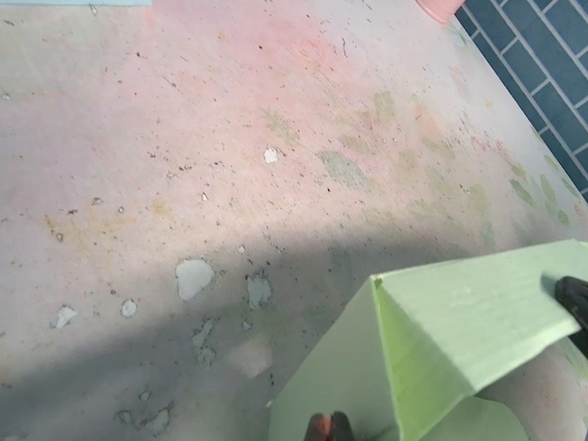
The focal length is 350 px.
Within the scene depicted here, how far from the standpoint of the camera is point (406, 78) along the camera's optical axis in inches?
16.21

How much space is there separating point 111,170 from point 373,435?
17.5cm

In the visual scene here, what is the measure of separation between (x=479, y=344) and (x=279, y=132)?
0.674 feet

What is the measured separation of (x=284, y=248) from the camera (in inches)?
8.66

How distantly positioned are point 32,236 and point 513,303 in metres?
0.198

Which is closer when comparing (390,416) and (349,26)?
(390,416)

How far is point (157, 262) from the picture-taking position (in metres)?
0.182

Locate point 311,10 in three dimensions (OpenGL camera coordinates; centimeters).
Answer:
(2.0, 20.6, -37.1)

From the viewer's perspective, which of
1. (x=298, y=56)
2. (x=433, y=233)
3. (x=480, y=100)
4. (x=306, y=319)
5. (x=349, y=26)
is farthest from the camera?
(x=480, y=100)

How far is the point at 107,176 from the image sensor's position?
0.628ft

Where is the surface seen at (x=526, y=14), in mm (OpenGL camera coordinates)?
(418, 344, -594)

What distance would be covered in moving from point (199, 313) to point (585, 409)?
0.356 meters

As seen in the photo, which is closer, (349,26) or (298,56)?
(298,56)

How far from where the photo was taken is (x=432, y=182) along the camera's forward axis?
336 millimetres

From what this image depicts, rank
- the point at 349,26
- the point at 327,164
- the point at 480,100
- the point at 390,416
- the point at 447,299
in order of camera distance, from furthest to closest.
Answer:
1. the point at 480,100
2. the point at 349,26
3. the point at 327,164
4. the point at 447,299
5. the point at 390,416

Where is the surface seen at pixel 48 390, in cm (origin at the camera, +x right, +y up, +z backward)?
(-9.4, -6.1, -14.2)

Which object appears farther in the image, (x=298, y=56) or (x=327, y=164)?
(x=298, y=56)

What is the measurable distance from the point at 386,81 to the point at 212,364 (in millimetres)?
329

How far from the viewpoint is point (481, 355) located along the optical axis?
9.1 cm

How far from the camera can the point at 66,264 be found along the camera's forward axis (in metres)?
0.165

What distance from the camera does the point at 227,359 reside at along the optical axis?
0.175m

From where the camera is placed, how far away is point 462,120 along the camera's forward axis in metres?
0.437

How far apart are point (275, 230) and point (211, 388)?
9.2 cm
